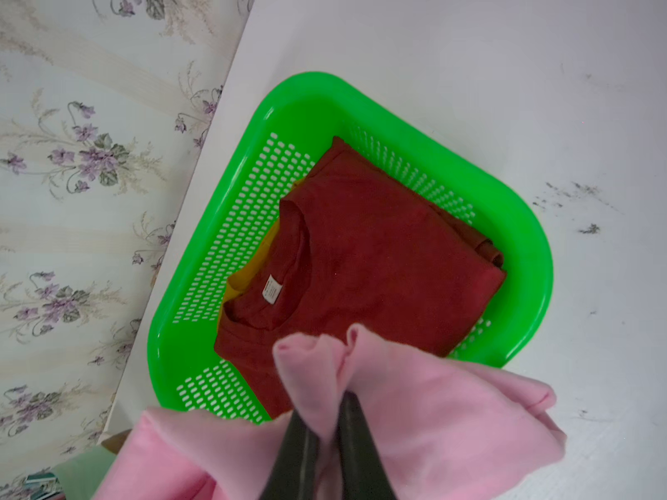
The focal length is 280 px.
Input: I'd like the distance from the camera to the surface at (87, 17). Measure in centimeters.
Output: Approx. 30 centimeters.
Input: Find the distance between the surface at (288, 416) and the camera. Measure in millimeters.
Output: Approx. 103 millimeters.
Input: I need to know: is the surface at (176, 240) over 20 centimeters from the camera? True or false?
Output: True.
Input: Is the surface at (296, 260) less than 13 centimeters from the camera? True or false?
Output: False.
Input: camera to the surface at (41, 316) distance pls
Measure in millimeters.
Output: Approx. 411 millimeters.
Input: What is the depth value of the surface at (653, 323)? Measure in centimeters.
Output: Approx. 21 centimeters.
